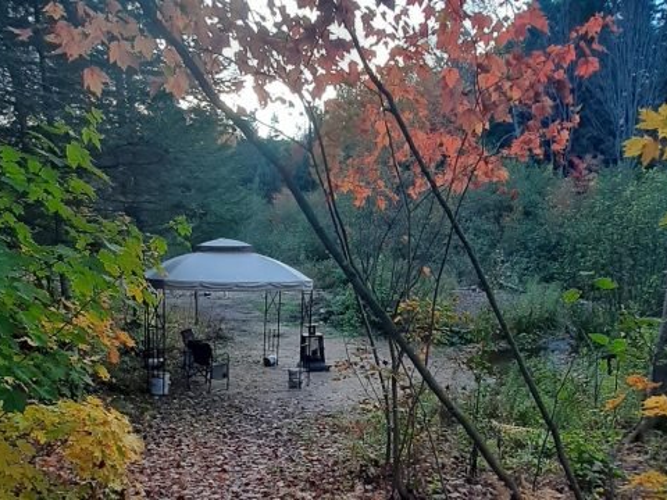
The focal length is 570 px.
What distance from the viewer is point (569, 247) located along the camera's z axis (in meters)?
12.1

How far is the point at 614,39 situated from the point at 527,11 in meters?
19.0

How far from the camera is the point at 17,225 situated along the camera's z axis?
2.03 meters

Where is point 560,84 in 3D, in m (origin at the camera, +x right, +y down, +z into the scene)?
(1.07, -0.78, 2.73)

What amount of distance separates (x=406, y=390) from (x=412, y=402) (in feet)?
2.39

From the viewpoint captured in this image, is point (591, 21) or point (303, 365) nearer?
point (591, 21)

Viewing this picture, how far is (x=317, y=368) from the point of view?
938 centimetres

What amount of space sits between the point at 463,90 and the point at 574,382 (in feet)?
13.1

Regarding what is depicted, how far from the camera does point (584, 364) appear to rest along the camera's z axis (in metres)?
6.61

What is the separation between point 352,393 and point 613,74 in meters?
16.3

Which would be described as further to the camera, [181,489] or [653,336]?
[653,336]

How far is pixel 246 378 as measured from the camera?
9.00 meters

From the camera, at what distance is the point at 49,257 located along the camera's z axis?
2.07 m

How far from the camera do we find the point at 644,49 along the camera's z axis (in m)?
18.8

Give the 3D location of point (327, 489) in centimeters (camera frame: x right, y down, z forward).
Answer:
(-5, 185, 443)

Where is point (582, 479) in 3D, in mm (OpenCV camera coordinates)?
(1605, 1482, 3742)

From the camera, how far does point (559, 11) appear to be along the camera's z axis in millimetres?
20214

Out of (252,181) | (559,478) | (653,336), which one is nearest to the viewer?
(559,478)

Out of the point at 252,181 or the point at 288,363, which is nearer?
the point at 288,363

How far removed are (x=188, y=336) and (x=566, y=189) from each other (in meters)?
9.64

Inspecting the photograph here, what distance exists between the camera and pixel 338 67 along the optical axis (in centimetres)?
221

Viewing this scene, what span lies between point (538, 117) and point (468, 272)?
11.3 meters

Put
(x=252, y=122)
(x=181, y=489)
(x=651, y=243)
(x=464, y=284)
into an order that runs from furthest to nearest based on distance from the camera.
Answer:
(x=464, y=284)
(x=651, y=243)
(x=181, y=489)
(x=252, y=122)
